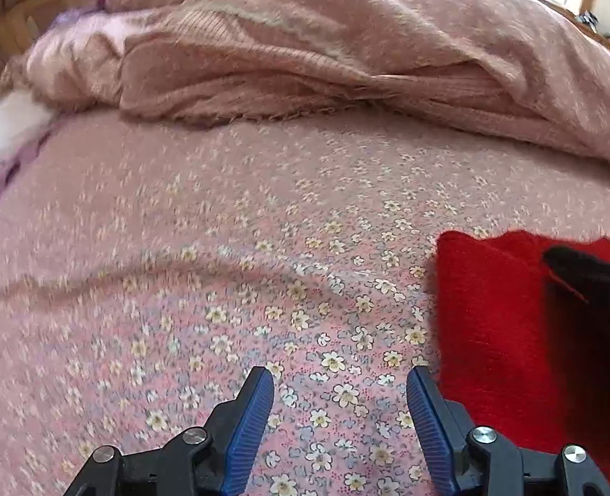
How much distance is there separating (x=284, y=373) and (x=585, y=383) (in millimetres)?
160

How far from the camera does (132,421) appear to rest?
5.04 inches

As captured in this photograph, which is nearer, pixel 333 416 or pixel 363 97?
pixel 333 416

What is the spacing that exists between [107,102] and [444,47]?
17.76 inches

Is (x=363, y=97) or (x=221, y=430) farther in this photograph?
(x=363, y=97)

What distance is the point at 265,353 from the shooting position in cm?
15.8

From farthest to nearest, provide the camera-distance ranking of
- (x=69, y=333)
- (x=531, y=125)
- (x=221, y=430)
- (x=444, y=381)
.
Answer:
(x=531, y=125), (x=69, y=333), (x=444, y=381), (x=221, y=430)

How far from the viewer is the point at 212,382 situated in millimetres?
147

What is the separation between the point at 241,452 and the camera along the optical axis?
0.073 metres

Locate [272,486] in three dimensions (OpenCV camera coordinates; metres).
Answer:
(-0.017, 0.101, 0.110)

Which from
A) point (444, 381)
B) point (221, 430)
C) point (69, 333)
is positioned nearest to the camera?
point (221, 430)

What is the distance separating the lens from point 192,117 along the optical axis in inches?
12.48

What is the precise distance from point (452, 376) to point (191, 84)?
13.94 inches

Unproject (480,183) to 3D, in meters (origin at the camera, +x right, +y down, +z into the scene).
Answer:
(0.152, -0.061, 0.250)

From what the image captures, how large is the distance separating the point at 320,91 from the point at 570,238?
0.279 meters

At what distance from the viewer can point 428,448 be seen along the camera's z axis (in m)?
0.075

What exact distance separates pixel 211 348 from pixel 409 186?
7.41 inches

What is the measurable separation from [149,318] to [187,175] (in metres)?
0.137

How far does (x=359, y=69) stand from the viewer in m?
0.273

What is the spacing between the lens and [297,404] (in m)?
0.138

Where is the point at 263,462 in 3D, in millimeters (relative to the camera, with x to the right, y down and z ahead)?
(-21, 93, 118)

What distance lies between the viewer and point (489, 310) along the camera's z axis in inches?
5.55

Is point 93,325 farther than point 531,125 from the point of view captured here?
No
